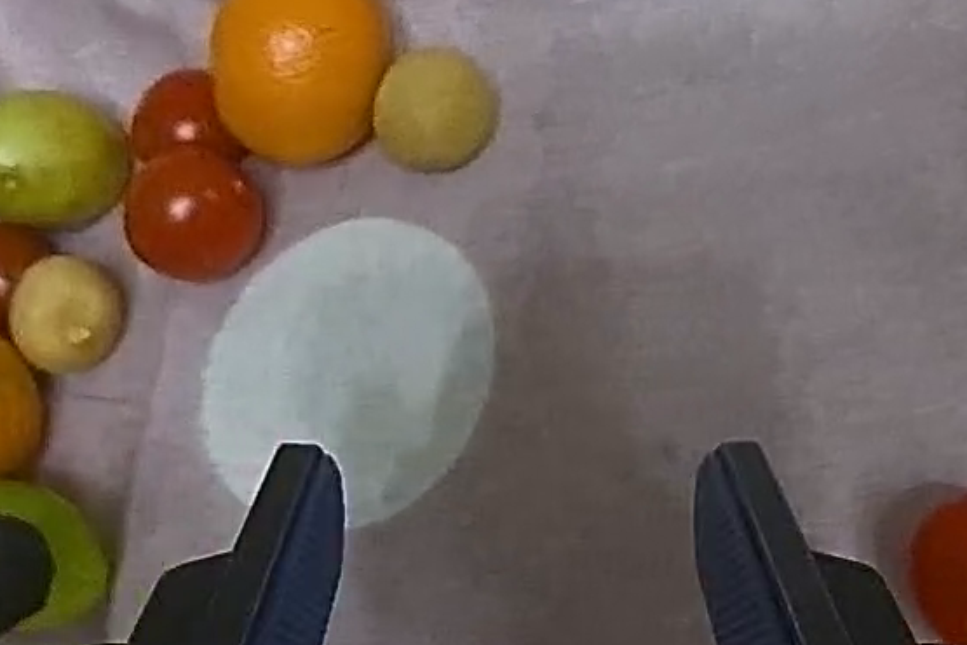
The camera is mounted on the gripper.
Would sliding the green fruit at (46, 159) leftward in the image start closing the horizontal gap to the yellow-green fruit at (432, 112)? no
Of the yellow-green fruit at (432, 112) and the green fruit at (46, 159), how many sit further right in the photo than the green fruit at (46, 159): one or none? one
